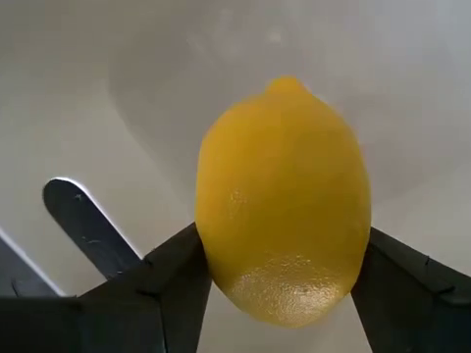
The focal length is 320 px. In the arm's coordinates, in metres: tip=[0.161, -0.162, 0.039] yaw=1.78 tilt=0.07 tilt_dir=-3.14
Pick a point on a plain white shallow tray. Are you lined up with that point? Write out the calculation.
Plain white shallow tray: pixel (445, 108)
Where the gripper would land: (280, 234)
Gap right in the image ≈ 0.078 m
Gap up in the image ≈ 0.040 m
Image right, in the arm's axes = (cos(yaw), sin(yaw)) = (cos(1.78), sin(1.78)) = (-0.208, 0.978)
Image up, in the arm's axes = (-sin(yaw), cos(yaw)) = (-0.978, -0.208)
Move = gap right × image right + gap up × image up = 0.078 × (-0.208, 0.978) + 0.040 × (-0.978, -0.208) = (-0.055, 0.068) m
New position = tip + move = (0.161, -0.162) + (-0.055, 0.068) = (0.106, -0.094) m
Length of the move = √((-0.055)² + 0.068²) = 0.087 m
Lined up (within 0.02 m)? 0.087 ≥ 0.02, so no
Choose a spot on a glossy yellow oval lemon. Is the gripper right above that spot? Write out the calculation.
Glossy yellow oval lemon: pixel (284, 201)
Where the gripper would land: (280, 234)
Gap right in the image ≈ -0.002 m
Gap up in the image ≈ 0.022 m
Image right, in the arm's axes = (cos(yaw), sin(yaw)) = (cos(1.78), sin(1.78)) = (-0.208, 0.978)
Image up, in the arm's axes = (-sin(yaw), cos(yaw)) = (-0.978, -0.208)
Move = gap right × image right + gap up × image up = -0.002 × (-0.208, 0.978) + 0.022 × (-0.978, -0.208) = (-0.021, -0.007) m
New position = tip + move = (0.161, -0.162) + (-0.021, -0.007) = (0.140, -0.169) m
Length of the move = √((-0.021)² + (-0.007)²) = 0.022 m
Lined up (within 0.02 m)? 0.022 ≥ 0.02, so no
